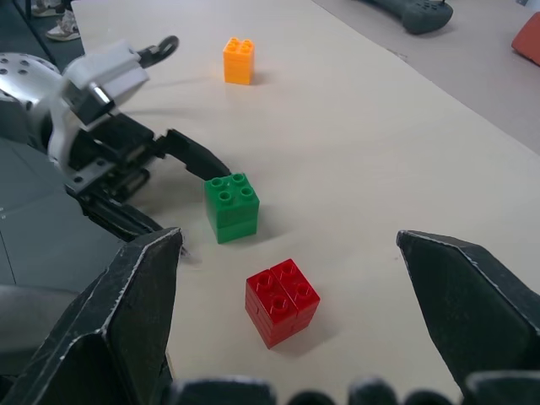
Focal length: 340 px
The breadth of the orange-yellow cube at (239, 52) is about 3.3 cm.
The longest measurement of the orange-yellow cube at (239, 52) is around 4.6 cm.
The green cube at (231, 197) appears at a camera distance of 22.0 cm.
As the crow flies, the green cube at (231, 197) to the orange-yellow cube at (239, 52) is 21.8 cm.
